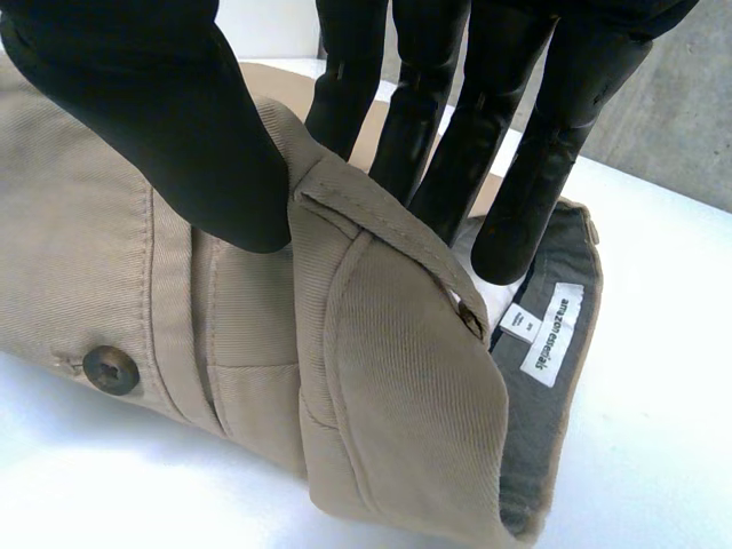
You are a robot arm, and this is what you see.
camera depth of the surface at (577, 183):
52.4 cm
the surface at (644, 73) or the surface at (272, 39) nearer camera:
the surface at (644, 73)
the surface at (645, 133) range from camera:
54.9 cm
Distance (the surface at (604, 214), the surface at (645, 133)):
16.0 cm
